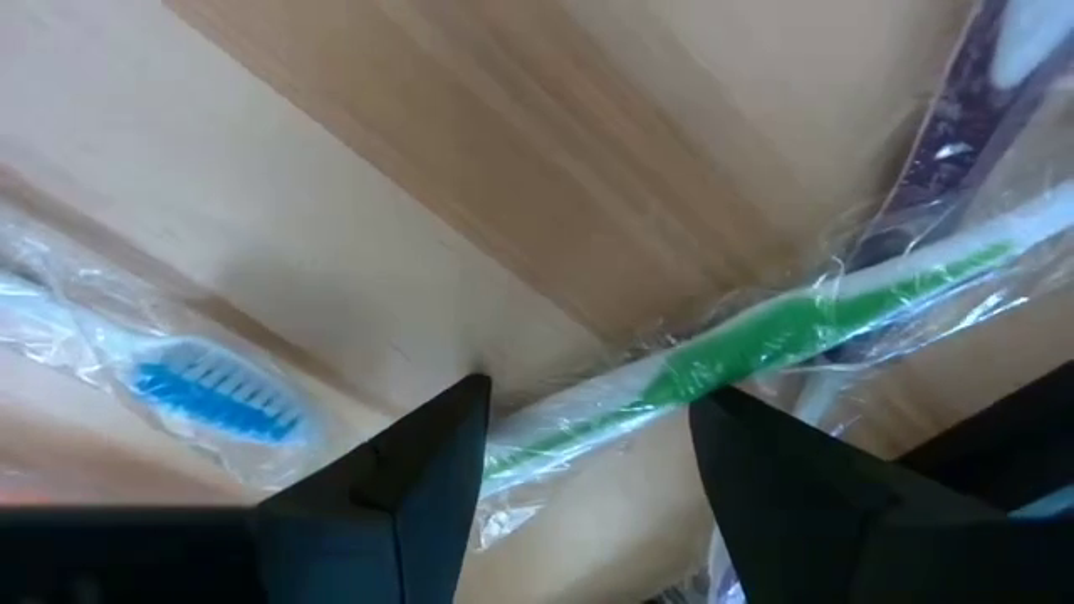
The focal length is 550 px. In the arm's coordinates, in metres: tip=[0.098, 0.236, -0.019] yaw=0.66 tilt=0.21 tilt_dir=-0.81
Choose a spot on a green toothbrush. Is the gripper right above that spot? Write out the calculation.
Green toothbrush: at (757, 343)
Where the gripper would land: (589, 397)
Gap right in the picture: about 0.027 m
Gap up in the picture: about 0.018 m
Picture right, in the arm's axes = (cos(yaw), sin(yaw)) = (cos(0.66), sin(0.66)) = (0.790, 0.613)
Picture up, in the arm's axes = (-sin(yaw), cos(yaw)) = (-0.613, 0.790)
Move = gap right * picture right + gap up * picture up = 0.027 * (0.790, 0.613) + 0.018 * (-0.613, 0.790) = (0.010, 0.031) m
Goal = tip + move = (0.098, 0.236) + (0.010, 0.031) = (0.108, 0.267) m
Length of the move = sqrt(0.010^2 + 0.031^2) = 0.033 m
Lined up (within 0.02 m)? 0.033 >= 0.02, so no
